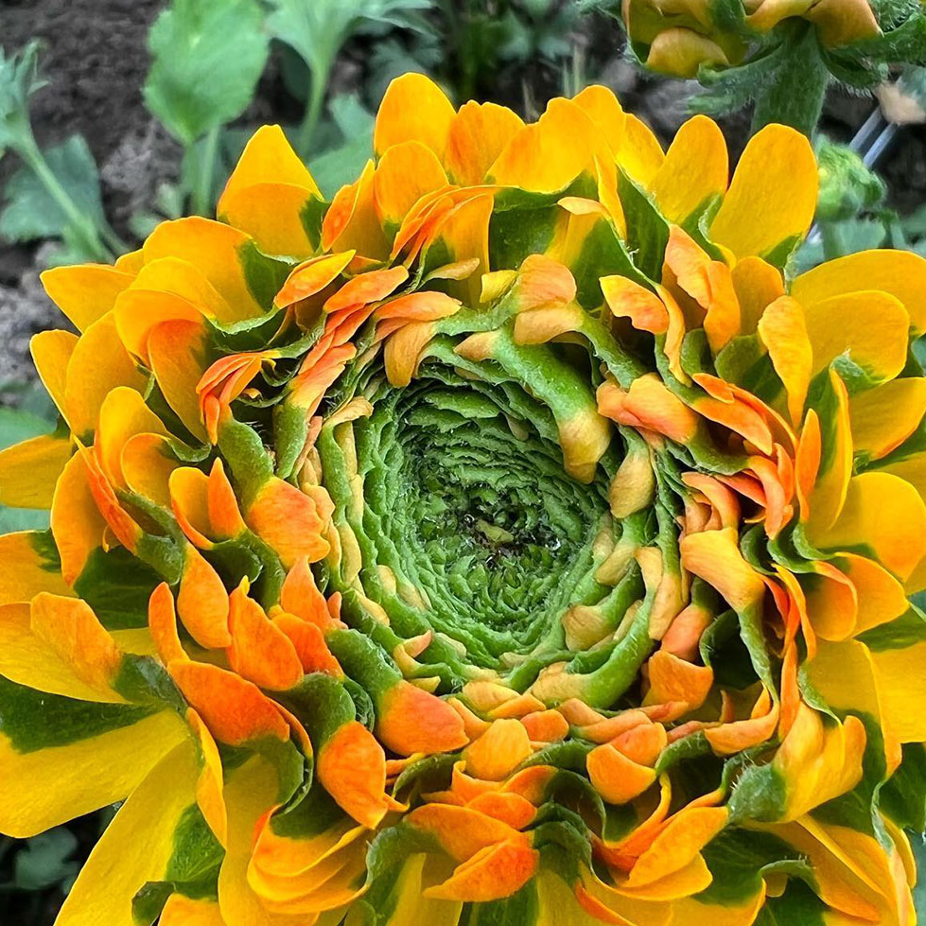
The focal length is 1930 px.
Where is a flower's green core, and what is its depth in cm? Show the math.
Location: (471, 518)
Edges: (407, 387), (541, 662)
Apparent span = √((541 - 407)² + (662 - 387)²) = 306 px
Physical span ≈ 2.2 cm
Depth = focal length × physical span / apparent span = 1930 × 2.2 / 306 = 13.9 cm
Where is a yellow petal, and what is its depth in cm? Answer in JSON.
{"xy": [125, 864], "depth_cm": 13.6}
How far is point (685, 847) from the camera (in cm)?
12.3
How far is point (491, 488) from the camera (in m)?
0.139
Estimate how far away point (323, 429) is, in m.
0.134
